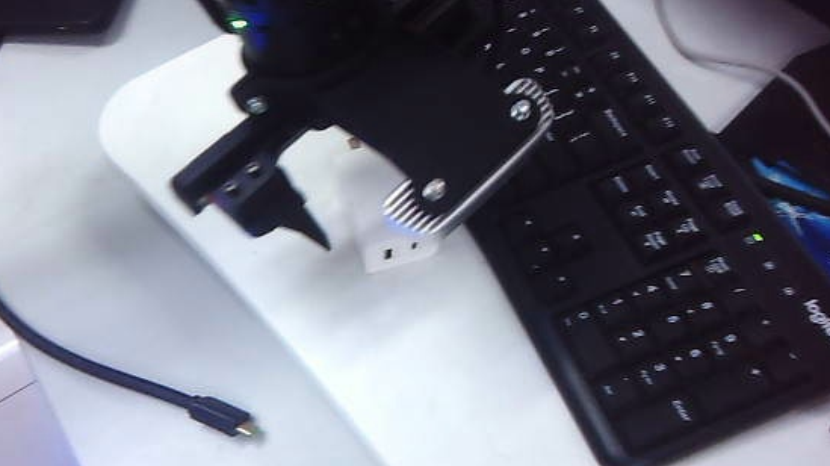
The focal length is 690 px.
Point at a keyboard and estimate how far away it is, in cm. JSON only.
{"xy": [678, 315], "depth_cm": 35.1}
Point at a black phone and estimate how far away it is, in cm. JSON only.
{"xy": [29, 0], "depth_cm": 56.9}
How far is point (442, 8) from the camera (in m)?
0.311
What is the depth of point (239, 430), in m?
0.372
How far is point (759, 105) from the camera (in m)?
0.443
